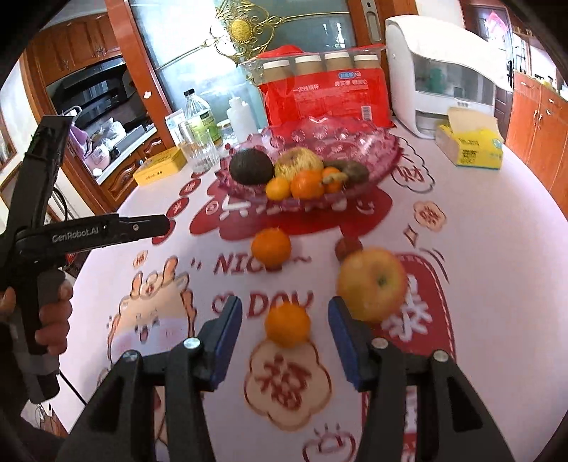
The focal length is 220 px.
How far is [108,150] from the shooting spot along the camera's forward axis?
3.315 feet

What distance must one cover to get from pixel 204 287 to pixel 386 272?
0.21 metres

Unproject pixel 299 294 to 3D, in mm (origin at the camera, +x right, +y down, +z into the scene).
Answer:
(16, 51, 223)

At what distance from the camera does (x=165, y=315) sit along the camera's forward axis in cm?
24.1

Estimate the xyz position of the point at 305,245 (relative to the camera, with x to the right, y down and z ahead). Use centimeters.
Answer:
(2.5, 0.1, 26.3)

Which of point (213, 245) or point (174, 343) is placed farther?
point (213, 245)

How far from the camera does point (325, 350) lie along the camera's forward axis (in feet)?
0.59

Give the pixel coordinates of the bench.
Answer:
(497,248)

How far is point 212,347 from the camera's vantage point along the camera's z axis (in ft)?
0.24

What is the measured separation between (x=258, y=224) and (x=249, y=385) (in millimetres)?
208

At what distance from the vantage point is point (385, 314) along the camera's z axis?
156 mm

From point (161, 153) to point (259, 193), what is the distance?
49.9cm

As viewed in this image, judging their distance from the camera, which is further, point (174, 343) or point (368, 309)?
point (174, 343)

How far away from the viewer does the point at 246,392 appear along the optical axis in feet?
0.55

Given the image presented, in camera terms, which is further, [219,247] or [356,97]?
[356,97]

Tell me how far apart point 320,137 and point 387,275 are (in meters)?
0.32

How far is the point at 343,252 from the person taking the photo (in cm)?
21.9

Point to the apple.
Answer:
(371, 284)

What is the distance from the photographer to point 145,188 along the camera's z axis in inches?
21.10
